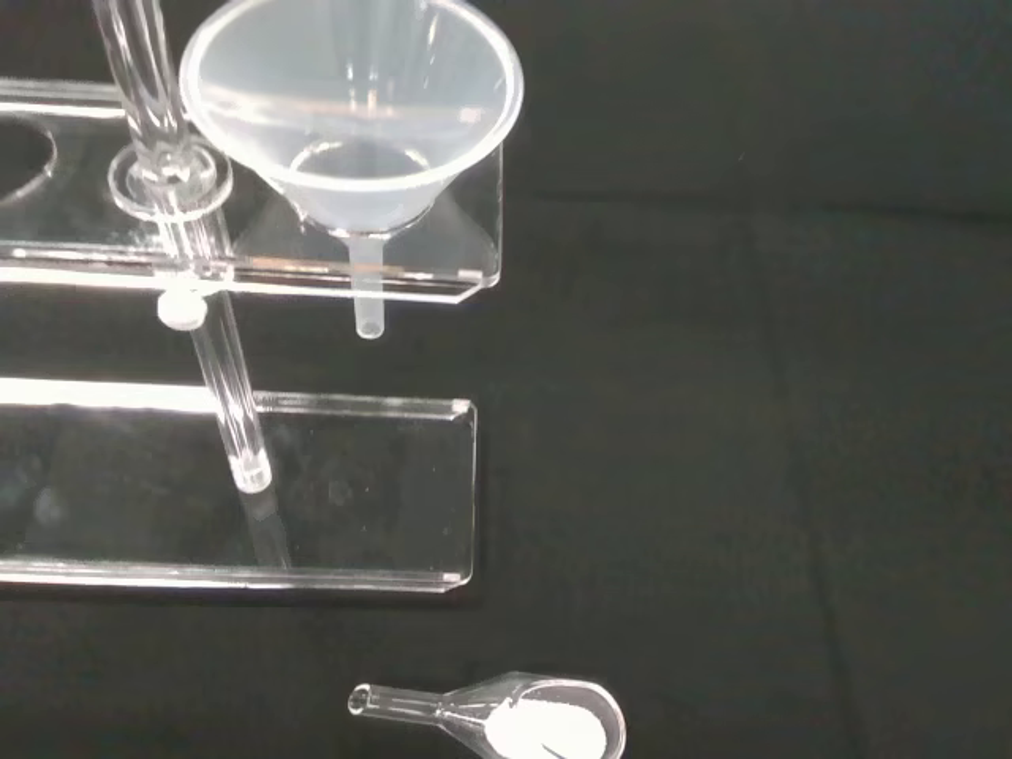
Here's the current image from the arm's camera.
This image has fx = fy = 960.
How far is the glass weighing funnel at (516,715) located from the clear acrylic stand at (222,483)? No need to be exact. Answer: 166 mm
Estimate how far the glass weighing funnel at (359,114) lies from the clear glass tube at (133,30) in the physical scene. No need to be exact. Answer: 65 mm
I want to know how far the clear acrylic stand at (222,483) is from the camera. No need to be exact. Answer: 434 mm
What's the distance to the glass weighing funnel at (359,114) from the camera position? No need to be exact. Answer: 285 mm
